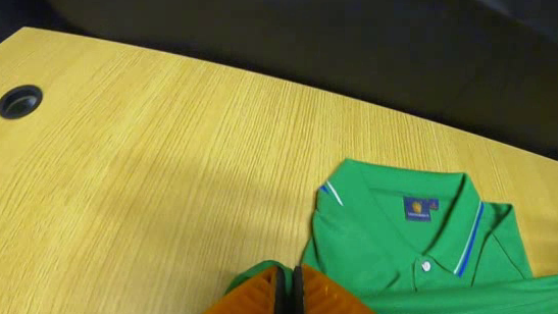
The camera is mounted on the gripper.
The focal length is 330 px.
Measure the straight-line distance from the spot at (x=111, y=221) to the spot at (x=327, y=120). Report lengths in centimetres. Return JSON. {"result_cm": 22.8}
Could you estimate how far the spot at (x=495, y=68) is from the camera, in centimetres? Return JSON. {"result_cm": 29.1}
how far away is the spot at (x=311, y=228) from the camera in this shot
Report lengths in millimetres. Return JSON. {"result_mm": 240}
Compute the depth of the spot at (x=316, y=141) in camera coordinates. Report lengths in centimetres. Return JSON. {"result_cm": 30.5}
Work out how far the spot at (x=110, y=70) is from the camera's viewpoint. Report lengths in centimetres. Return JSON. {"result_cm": 31.2}
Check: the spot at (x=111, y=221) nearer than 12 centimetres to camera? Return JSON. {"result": false}
